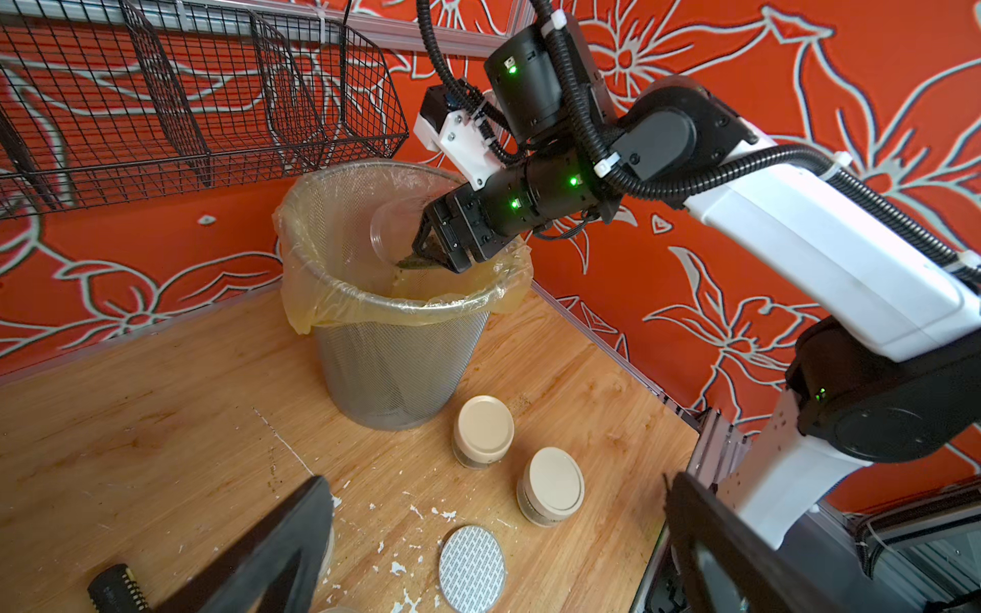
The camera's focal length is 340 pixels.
**Am I to the right of the bin near <371, 365>, meaning I should slide left?**
Yes

**Tell me how far into the scene the bin near <371, 365> sits, measured from the camera. Reply in plain English.**
The depth is 397 mm.

